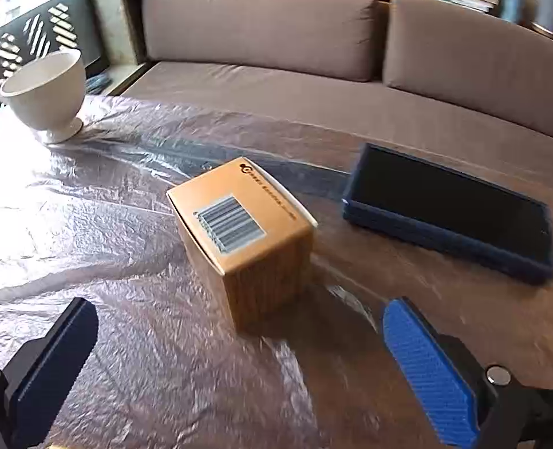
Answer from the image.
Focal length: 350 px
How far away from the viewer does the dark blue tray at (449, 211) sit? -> 0.208 m
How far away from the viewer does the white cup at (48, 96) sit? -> 0.238 m
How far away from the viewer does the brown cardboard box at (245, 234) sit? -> 0.147 m
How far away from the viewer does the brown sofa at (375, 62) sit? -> 1.157 m
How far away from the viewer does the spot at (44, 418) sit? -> 0.063 m
